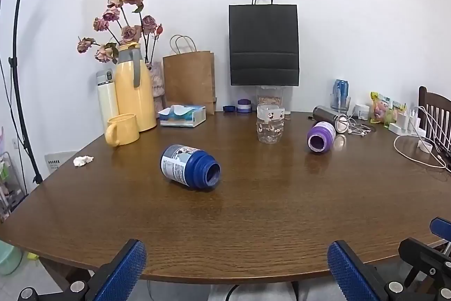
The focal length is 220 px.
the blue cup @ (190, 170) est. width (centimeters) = 6.2
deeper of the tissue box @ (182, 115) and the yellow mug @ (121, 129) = tissue box
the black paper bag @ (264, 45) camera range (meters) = 0.659
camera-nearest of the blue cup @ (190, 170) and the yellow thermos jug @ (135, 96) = blue cup
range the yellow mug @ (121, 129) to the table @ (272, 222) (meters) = 0.500
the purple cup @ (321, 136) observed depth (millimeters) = 445
